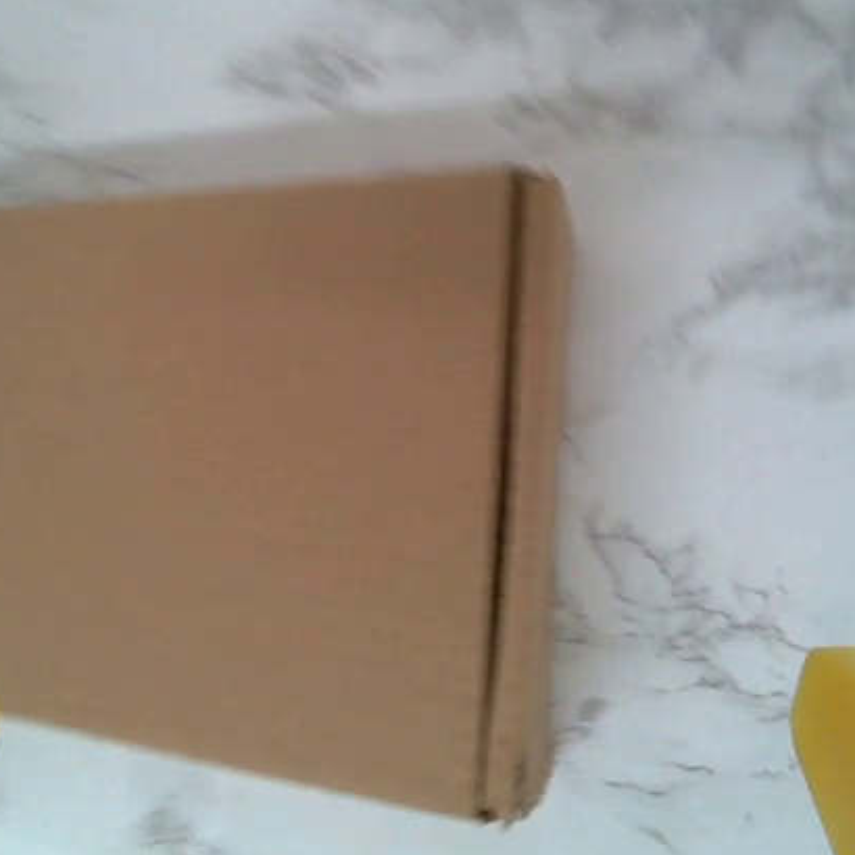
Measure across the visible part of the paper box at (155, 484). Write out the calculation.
True size: about 15.8 cm
Opposite edges: (146, 744), (167, 198)
Apparent size = sqrt((167 - 146)^2 + (744 - 198)^2) = 546 px
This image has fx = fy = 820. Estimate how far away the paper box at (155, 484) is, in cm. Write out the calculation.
Distance = focal length * true size / apparent size = 820 * 15.8 / 546 = 23.7 cm
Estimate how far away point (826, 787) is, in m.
0.088
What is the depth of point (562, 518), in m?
0.245
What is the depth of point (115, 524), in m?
0.240
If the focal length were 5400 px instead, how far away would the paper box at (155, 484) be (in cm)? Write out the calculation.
Distance = focal length * true size / apparent size = 5400 * 15.8 / 546 = 156.3 cm
